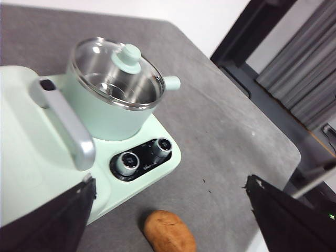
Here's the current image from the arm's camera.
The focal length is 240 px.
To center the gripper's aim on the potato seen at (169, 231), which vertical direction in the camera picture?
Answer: down
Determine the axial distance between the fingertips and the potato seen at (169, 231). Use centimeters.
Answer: 19
